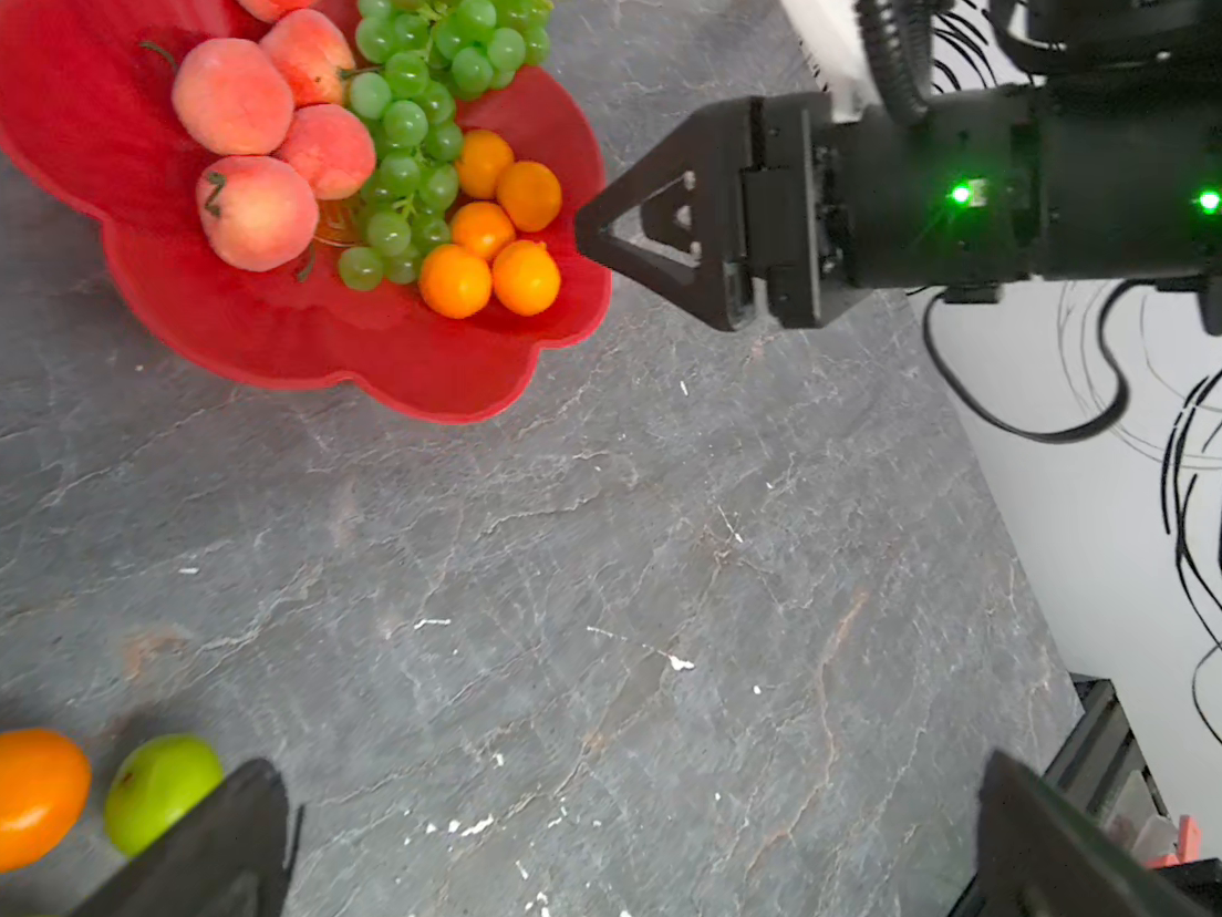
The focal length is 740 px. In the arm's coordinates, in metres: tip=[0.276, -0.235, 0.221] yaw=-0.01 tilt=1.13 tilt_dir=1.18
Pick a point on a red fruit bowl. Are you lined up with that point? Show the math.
Red fruit bowl: pixel (71, 76)
Where the gripper would land if lowered straight down: (223, 814)
Error right in the image ≈ -0.113 m
Error up in the image ≈ 0.212 m
Image right, in the arm's axes = (cos(yaw), sin(yaw)) = (cos(-0.01), sin(-0.01)) = (1.000, -0.010)
Image up, in the arm's axes = (-sin(yaw), cos(yaw)) = (0.010, 1.000)
Move = error right × image right + error up × image up = -0.113 × (1.000, -0.010) + 0.212 × (0.010, 1.000) = (-0.111, 0.213) m
Goal = tip + move = (0.276, -0.235) + (-0.111, 0.213) = (0.165, -0.022) m
Length of the move = √((-0.111)² + 0.213²) = 0.240 m
Lined up (within 0.02 m)? 0.240 ≥ 0.02, so no
